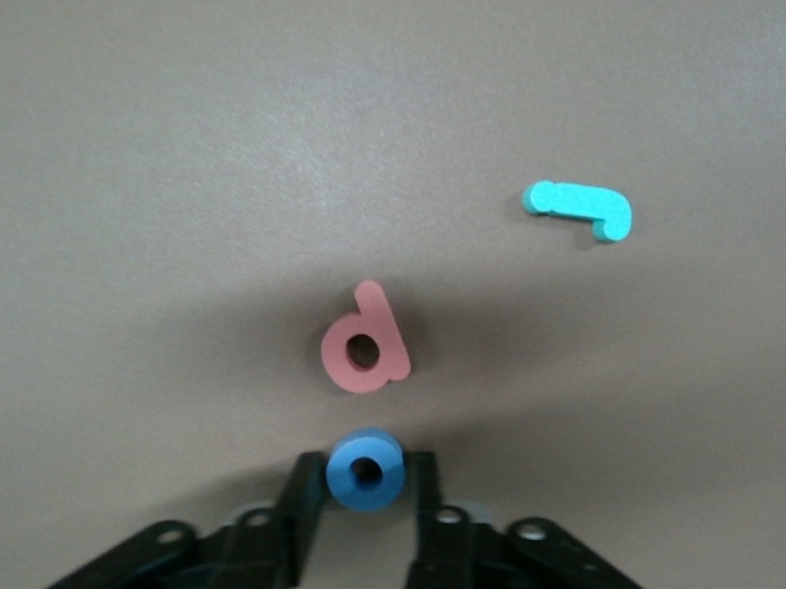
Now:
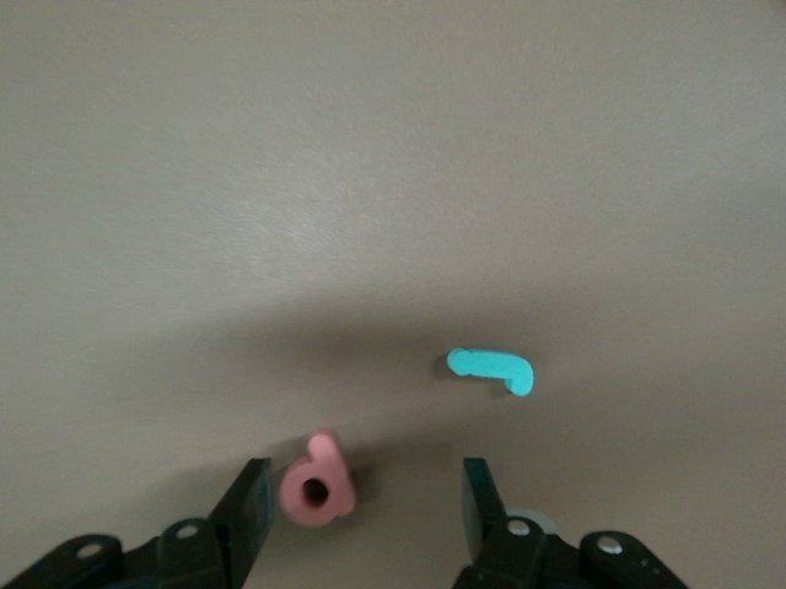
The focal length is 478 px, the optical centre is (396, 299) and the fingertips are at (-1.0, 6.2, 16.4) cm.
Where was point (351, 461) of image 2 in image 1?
[404, 321]
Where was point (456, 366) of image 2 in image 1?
[535, 199]
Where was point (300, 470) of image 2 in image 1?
[344, 323]
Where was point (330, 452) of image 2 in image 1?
[380, 303]
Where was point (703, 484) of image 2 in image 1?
out of view
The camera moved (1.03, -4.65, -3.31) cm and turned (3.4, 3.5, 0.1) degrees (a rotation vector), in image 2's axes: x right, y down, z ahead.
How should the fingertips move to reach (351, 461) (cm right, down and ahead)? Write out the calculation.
Match in image 1: (404, 321)
Lens distortion: small
With the camera's turn undone = (404, 321) rotated by (-3.4, -3.5, -0.1) degrees = (375, 350)
Parallax in y = 350 - 461 = -111 px
Pixels from centre = 350 - 299 = 51 px
Depth = (focal length · move down - pixels from centre · move ahead) / parallax = (478 · (-4.65) - 51 · (-3.31)) / (-111) = (-2222.7 - (-168.81)) / (-111) = -2053.89 / (-111) = 18.5 cm
Right of the camera = (x - centre x) · depth / focal length = (351 - 396) · 18.5 / 478 = -1.7 cm
Down from the camera = (y - centre y) · depth / focal length = (461 - 299) · 18.5 / 478 = 6.3 cm
Offset = (right, down, depth) - fingertips = (-1.7, 6.3, 18.5) - (-1.0, 6.2, 16.4) = (-0.7, 0.1, 2.1) cm
Between the fingers? no
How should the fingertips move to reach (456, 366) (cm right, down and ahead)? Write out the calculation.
Match in image 1: (535, 199)
Lens distortion: small
With the camera's turn undone = (535, 199) rotated by (-3.4, -3.5, -0.1) degrees = (502, 229)
Parallax in y = 229 - 366 = -137 px
Pixels from centre = 229 - 299 = -70 px
Depth = (focal length · move down - pixels from centre · move ahead) / parallax = (478 · (-4.65) - (-70) · (-3.31)) / (-137) = (-2222.7 - 231.7) / (-137) = -2454.4 / (-137) = 17.9 cm
Right of the camera = (x - centre x) · depth / focal length = (456 - 396) · 17.9 / 478 = 2.2 cm
Down from the camera = (y - centre y) · depth / focal length = (366 - 299) · 17.9 / 478 = 2.5 cm
Offset = (right, down, depth) - fingertips = (2.2, 2.5, 17.9) - (-1.0, 6.2, 16.4) = (3.2, -3.7, 1.5) cm
Between the fingers? no
